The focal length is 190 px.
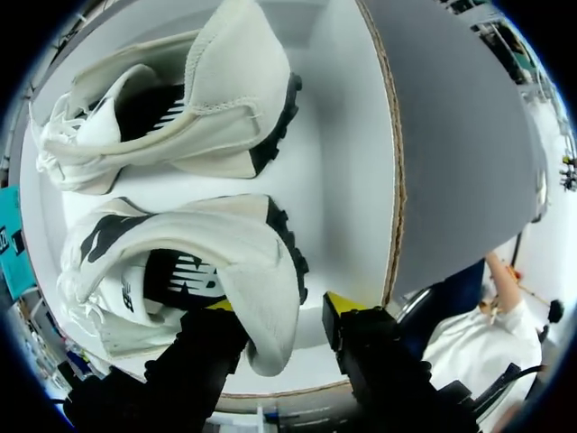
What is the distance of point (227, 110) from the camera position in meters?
0.068

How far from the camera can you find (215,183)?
0.144m

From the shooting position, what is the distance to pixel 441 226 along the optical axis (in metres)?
0.194

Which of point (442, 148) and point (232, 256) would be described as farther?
point (442, 148)

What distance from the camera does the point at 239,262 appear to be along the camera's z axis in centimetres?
7.3

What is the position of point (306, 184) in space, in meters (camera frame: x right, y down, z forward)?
(0.015, -0.030, 0.154)

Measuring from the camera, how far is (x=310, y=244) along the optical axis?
16.6 centimetres

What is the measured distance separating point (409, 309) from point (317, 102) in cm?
71.4

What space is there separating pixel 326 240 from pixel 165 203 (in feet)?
0.481

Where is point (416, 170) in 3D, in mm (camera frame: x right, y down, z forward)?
(142, -56, 172)

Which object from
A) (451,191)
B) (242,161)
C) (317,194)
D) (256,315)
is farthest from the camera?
(451,191)

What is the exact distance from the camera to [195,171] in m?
0.135

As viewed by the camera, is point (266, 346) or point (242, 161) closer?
point (266, 346)

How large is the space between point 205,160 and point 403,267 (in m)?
0.237

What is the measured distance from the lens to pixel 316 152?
0.149 metres

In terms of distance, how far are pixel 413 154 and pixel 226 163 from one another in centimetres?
18.8

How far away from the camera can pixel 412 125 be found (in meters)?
0.160

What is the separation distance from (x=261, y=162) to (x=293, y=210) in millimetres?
47

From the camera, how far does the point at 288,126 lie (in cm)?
14.1

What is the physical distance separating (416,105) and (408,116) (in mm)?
26

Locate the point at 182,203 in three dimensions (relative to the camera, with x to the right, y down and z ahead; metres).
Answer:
(-0.091, -0.015, 0.144)

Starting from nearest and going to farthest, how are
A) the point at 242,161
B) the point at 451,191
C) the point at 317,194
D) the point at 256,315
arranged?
the point at 256,315, the point at 242,161, the point at 317,194, the point at 451,191

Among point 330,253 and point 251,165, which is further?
point 330,253
